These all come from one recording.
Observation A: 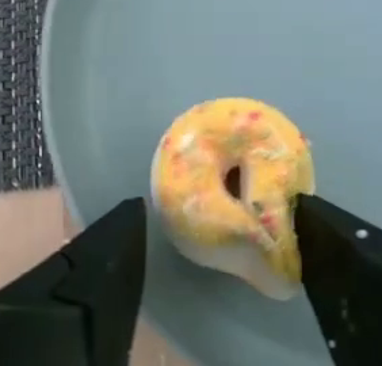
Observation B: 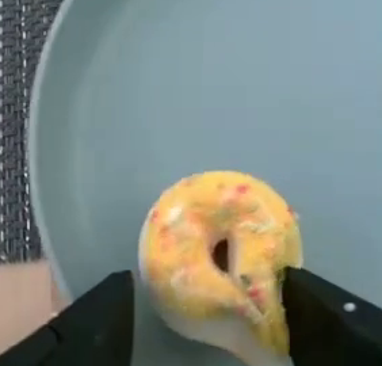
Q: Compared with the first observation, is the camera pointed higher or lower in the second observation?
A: Higher
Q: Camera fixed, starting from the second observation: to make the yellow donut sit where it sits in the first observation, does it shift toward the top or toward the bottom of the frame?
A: Toward the top
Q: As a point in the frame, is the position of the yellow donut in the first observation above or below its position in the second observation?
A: Above
